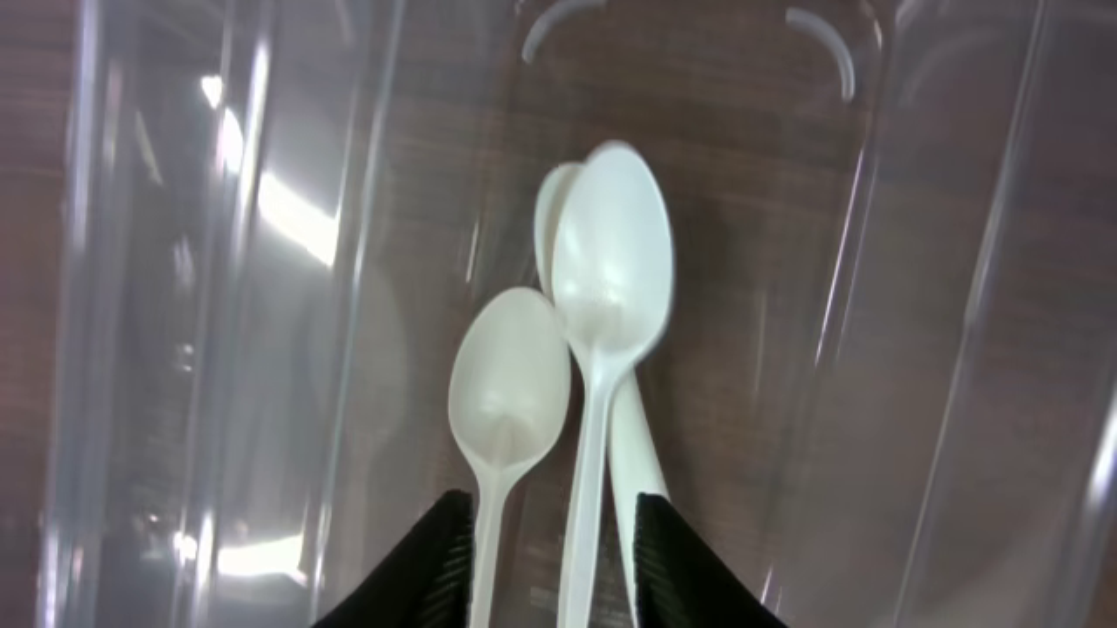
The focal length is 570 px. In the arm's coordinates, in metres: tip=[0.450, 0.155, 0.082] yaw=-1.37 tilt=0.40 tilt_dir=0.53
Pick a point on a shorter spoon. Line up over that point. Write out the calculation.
Shorter spoon: pixel (508, 384)
Spot straight below the gripper: (588, 416)
Offset right in the picture ≈ -0.025 m
Offset up in the picture ≈ 0.008 m
Picture right, in the arm's axes = (cos(yaw), sin(yaw)) = (cos(-1.37), sin(-1.37)) = (0.199, -0.980)
Picture up, in the arm's axes = (-sin(yaw), cos(yaw)) = (0.980, 0.199)
Move = offset right · picture right + offset up · picture up = -0.025 · (0.199, -0.980) + 0.008 · (0.980, 0.199) = (0.003, 0.026) m
New position = tip + move = (0.450, 0.155) + (0.003, 0.026) = (0.453, 0.181) m
Length of the move = √(0.003² + 0.026²) = 0.026 m
Lined up before moving (within 0.02 m)? 0.026 ≥ 0.02, so no
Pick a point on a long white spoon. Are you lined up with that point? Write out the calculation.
Long white spoon: pixel (609, 278)
Spot straight below the gripper: (588, 416)
Offset right in the picture ≈ 0.006 m
Offset up in the picture ≈ 0.042 m
Picture right, in the arm's axes = (cos(yaw), sin(yaw)) = (cos(-1.37), sin(-1.37)) = (0.199, -0.980)
Picture up, in the arm's axes = (-sin(yaw), cos(yaw)) = (0.980, 0.199)
Move = offset right · picture right + offset up · picture up = 0.006 · (0.199, -0.980) + 0.042 · (0.980, 0.199) = (0.042, 0.002) m
New position = tip + move = (0.450, 0.155) + (0.042, 0.002) = (0.492, 0.157) m
Length of the move = √(0.042² + 0.002²) = 0.042 m
Lined up (within 0.02 m)? 0.042 ≥ 0.02, so no
